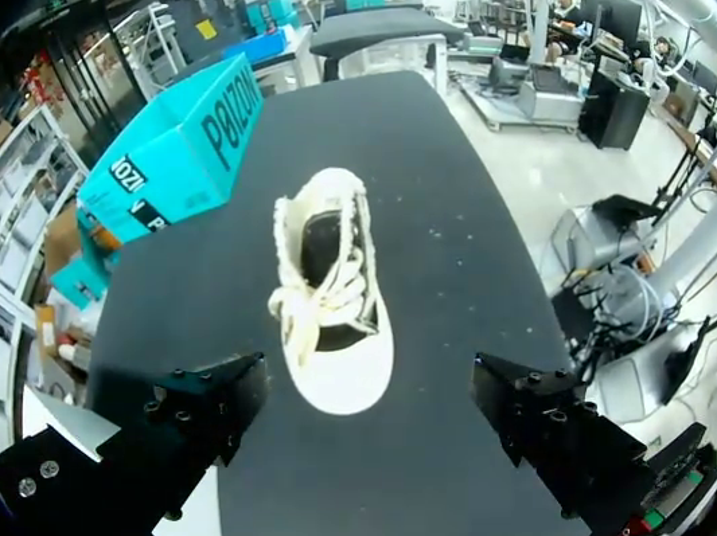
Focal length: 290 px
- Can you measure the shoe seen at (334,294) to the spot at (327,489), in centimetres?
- They're about 17.9 cm apart.
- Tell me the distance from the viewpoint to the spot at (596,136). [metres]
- About 1.362 m.
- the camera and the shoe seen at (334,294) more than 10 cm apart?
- Yes.
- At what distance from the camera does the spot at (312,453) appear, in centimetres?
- That's 21.7 cm.
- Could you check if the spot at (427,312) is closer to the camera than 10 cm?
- No.
